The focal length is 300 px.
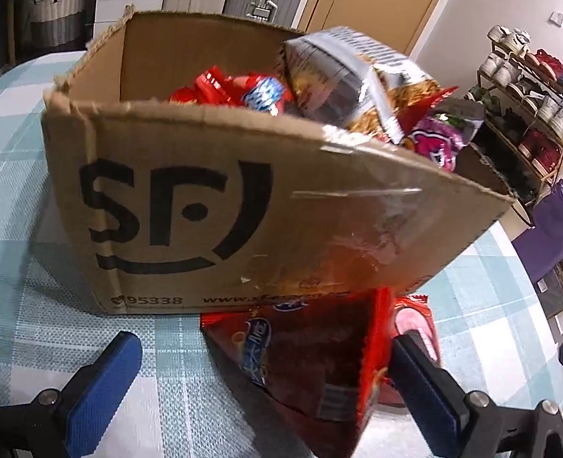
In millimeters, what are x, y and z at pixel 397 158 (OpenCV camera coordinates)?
(32, -20, 76)

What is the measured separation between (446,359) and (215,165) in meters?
0.201

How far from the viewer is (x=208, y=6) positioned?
1085 millimetres

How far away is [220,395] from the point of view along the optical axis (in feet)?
0.387

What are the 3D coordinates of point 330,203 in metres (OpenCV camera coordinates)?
(0.014, -0.008, 0.085)

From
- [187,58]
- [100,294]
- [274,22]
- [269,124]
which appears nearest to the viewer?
[269,124]

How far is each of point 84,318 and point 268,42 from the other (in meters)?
0.188

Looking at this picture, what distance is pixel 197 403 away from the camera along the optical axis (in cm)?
11.2

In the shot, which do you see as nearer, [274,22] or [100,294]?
[100,294]

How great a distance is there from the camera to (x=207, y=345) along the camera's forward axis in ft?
0.434

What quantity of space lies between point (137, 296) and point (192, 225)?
5.3 cm

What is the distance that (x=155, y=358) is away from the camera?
120 mm

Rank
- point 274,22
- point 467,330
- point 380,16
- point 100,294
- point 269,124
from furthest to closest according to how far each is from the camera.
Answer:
1. point 380,16
2. point 274,22
3. point 467,330
4. point 100,294
5. point 269,124

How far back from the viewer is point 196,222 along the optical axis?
80mm

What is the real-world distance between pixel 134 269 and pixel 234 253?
3.6cm

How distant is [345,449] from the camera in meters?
0.082

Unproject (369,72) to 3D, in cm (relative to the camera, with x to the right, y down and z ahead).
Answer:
(3.5, -6.2, 10.1)

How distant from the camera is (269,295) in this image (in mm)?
131

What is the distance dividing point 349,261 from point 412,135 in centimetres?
7.2

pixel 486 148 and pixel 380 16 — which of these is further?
pixel 380 16

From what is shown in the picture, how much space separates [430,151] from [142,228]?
0.129 meters

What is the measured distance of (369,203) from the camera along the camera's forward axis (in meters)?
0.089

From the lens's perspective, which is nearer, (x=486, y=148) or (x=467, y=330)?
(x=467, y=330)
